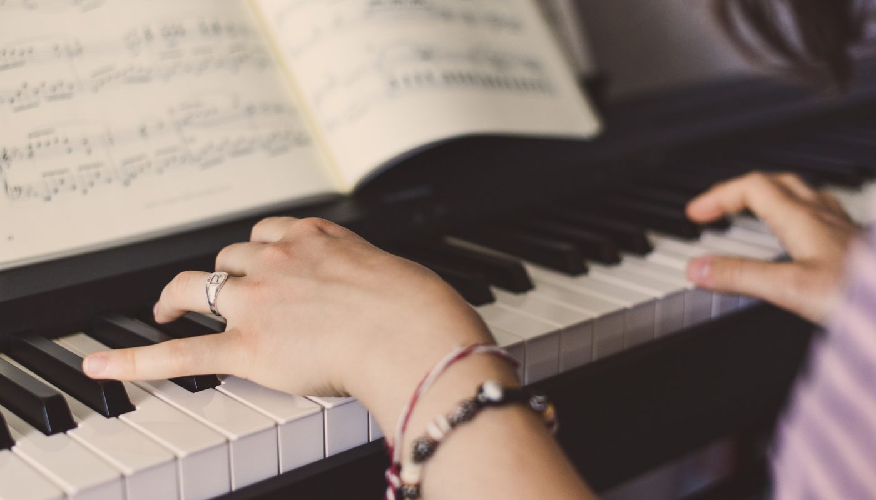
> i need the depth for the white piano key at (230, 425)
46.7 centimeters
